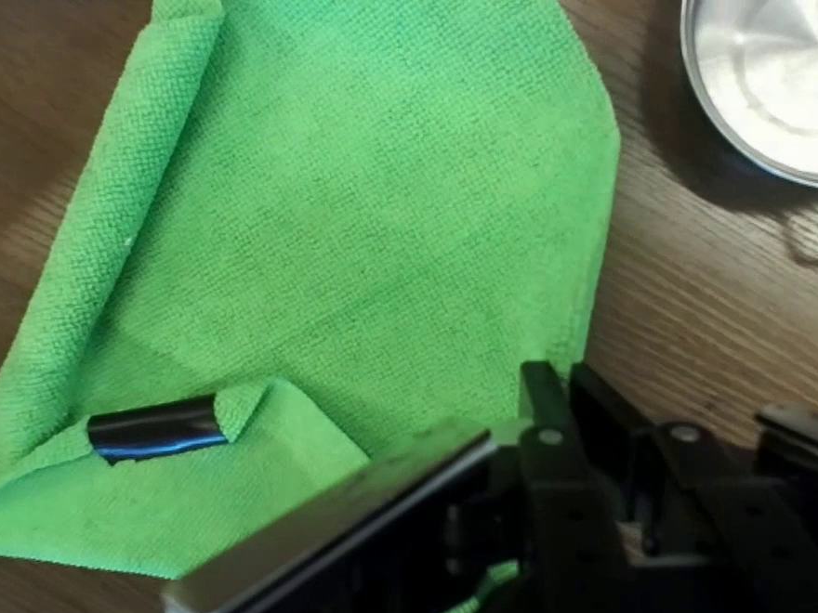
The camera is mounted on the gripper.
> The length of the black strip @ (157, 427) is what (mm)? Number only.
44
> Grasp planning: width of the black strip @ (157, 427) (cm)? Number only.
1.7
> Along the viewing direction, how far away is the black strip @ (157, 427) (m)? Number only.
0.231
